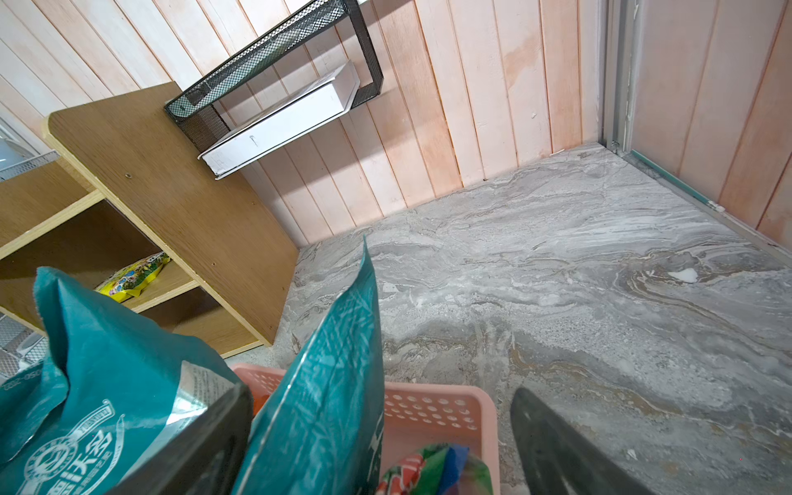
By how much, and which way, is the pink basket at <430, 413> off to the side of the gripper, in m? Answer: Right by 0.047 m.
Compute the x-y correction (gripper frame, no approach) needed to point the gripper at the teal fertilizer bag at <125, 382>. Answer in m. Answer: Left by 0.181 m, down by 0.081 m.
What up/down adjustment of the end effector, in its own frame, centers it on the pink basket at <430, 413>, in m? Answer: Down by 0.171 m.
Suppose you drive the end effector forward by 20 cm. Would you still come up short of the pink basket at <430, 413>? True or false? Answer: False.
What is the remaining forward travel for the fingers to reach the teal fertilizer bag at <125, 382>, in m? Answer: 0.070 m.
